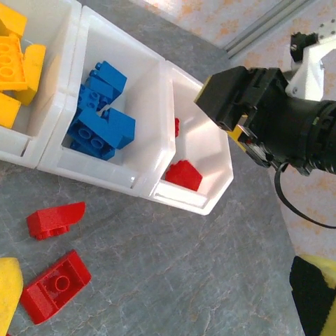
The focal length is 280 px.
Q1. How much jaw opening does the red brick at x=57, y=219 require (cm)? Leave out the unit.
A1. 2.6

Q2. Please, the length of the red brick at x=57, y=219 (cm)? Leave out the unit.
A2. 5.2

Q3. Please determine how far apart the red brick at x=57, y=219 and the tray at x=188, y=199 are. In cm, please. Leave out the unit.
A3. 17.6

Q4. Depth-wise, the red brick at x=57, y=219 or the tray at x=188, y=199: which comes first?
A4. red brick

